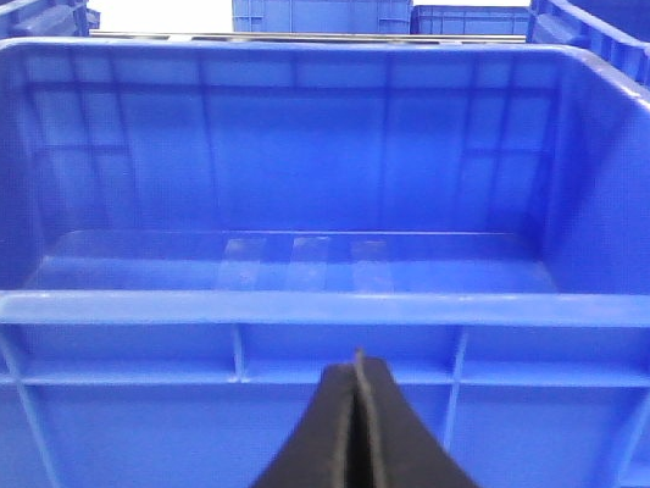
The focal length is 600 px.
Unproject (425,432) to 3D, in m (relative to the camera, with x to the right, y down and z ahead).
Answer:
(0.015, 0.027, 0.086)

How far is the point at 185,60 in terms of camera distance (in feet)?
1.401

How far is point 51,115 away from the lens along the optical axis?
45.2cm

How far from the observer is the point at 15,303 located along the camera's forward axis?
170mm

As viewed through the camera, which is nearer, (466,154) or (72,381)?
(72,381)

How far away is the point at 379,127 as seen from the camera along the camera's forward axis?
44.4cm

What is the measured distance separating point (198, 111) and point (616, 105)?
282 millimetres

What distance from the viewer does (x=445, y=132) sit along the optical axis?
44.3 cm

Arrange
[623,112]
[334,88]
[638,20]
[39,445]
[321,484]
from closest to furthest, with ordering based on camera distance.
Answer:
[321,484], [39,445], [623,112], [334,88], [638,20]

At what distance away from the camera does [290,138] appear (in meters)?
0.452

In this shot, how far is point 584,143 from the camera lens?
381 mm

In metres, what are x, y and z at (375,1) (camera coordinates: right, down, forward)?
(0.096, -0.463, 1.146)

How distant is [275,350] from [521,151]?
330mm

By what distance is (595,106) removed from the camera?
36.8 centimetres

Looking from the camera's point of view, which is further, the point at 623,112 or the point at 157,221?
the point at 157,221

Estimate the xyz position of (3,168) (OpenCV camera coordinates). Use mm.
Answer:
(-217, -51, 418)

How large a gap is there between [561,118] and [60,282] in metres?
0.378

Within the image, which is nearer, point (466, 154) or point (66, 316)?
point (66, 316)

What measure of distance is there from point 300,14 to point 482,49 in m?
0.823

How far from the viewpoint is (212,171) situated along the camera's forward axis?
0.470 metres

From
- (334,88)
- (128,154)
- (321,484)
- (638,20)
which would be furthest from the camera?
(638,20)

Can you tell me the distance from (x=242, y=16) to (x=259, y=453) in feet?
3.618

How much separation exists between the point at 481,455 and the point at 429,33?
1.226 m
